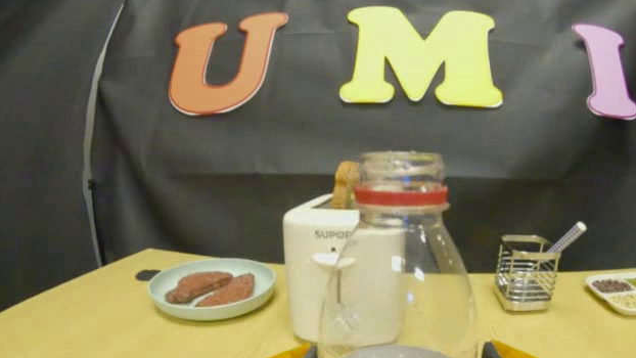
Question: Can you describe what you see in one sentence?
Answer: A clear glass jar stands in front of a white toaster on a yellow table, with a plate of brown food, a small wire basket and a divided tray nearby, and colorful letters on a black backdrop.

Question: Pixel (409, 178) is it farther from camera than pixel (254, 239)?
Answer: nope

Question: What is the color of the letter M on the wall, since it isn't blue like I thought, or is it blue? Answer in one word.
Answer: Yellow

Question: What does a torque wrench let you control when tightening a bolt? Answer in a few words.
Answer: How much torque is applied

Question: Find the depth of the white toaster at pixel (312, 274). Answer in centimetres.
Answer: 32.9 centimetres or so.

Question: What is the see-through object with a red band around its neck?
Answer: It is a clear glass jar.

